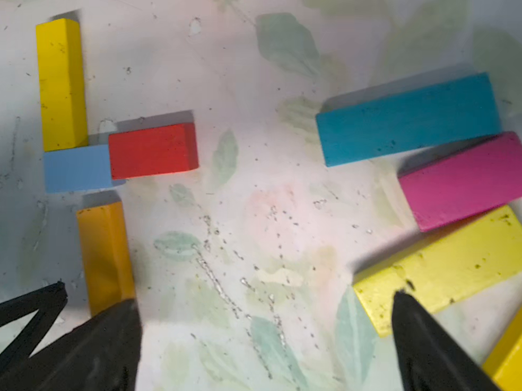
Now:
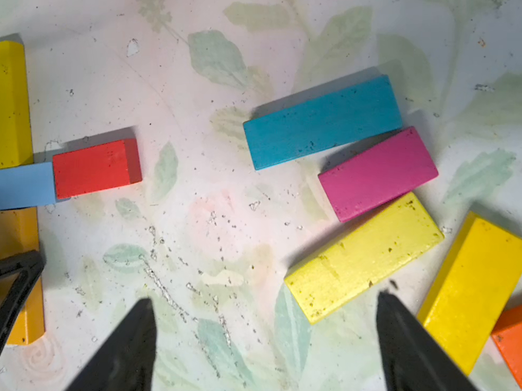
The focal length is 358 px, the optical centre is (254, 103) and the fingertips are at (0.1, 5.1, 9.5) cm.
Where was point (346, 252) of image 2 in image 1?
[425, 264]
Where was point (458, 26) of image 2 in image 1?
out of view
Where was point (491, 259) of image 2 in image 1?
out of view
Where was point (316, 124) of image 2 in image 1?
[399, 122]
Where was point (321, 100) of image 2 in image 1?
[406, 96]
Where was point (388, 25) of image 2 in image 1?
[487, 17]
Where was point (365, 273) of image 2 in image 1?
[446, 289]
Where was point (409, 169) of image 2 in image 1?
[506, 180]
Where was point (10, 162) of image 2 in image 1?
[66, 143]
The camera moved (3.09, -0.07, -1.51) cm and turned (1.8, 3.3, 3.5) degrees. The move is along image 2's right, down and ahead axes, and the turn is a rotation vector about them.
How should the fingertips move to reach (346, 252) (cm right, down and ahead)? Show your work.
In image 1: (425, 264)
Lens distortion: small
Without the rotation = (425, 264) rotated by (-1.8, -3.3, -3.5) degrees = (412, 263)
Disparity in x = 412 − 346 = 66 px
Pixels from centre = 412 − 254 = 158 px
Depth = (focal length × move right − pixels from centre × move ahead) / disparity = (358 × 3.09 − 158 × (-1.51)) / 66 = (1106.22 − (-238.58)) / 66 = 1344.8 / 66 = 20.4 cm
Right of the camera ≈ 5.3 cm
Down from the camera ≈ 8.0 cm
From the fingertips = (right, down, depth) − fingertips = (5.3, 8.0, 20.4) − (0.1, 5.1, 9.5) = (5.2, 2.9, 10.9) cm
Between the fingers? no
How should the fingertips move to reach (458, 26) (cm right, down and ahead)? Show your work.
In image 1: out of view, so can't triangulate
Depth by eye ≈ 20.6 cm
Right of the camera ≈ 11.7 cm
Down from the camera ≈ -4.1 cm
From the fingertips = (right, down, depth) − fingertips = (11.7, -4.1, 20.6) − (0.1, 5.1, 9.5) = (11.6, -9.2, 11.1) cm
Between the fingers? no
